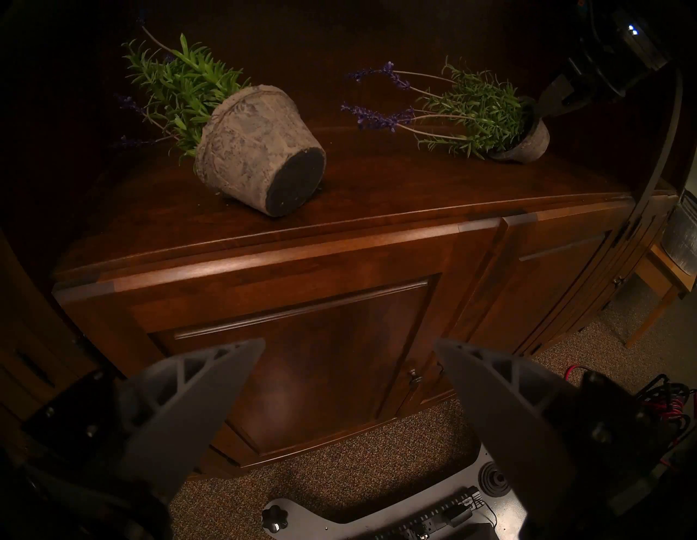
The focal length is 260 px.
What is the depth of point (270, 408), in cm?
38.4
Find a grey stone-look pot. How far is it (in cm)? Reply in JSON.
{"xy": [257, 152], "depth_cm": 16.8}
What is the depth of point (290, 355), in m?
0.301
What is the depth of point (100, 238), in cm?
18.9
